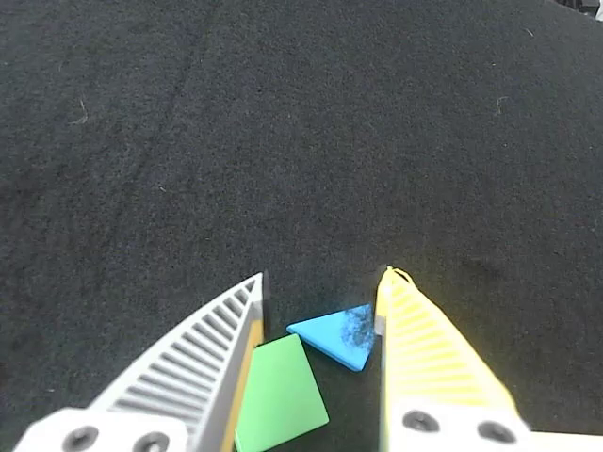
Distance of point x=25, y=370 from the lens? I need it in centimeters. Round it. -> That's 16 cm.
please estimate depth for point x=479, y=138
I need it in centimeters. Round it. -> Maybe 24 cm.
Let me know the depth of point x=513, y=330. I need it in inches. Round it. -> That's 8 in.
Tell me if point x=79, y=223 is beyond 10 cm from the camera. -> Yes.
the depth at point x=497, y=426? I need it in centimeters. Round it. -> That's 8 cm.
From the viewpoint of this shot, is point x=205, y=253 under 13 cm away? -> No.
